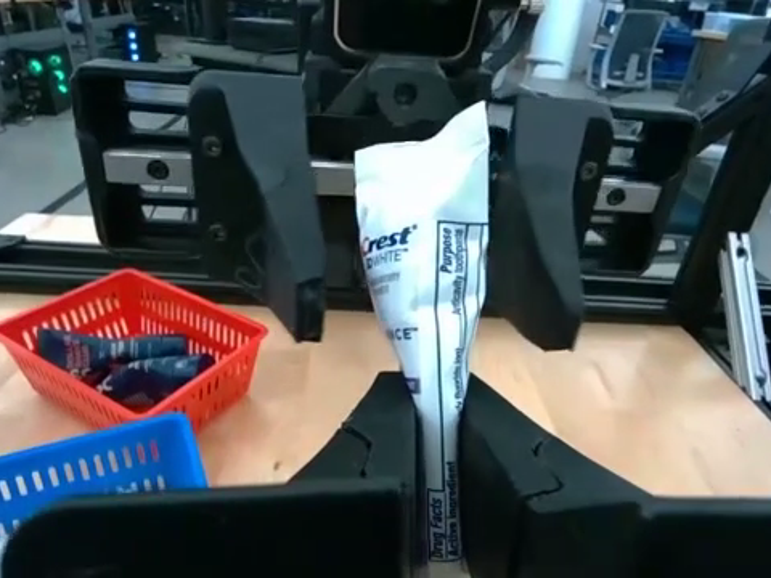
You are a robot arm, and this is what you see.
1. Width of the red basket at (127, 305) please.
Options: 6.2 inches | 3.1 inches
6.2 inches
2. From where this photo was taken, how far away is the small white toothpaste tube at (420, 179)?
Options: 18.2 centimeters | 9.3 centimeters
9.3 centimeters
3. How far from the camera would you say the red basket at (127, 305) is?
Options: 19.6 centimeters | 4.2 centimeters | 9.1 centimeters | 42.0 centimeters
42.0 centimeters
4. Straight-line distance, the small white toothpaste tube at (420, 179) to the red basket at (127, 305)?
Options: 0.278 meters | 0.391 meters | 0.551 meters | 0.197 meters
0.391 meters
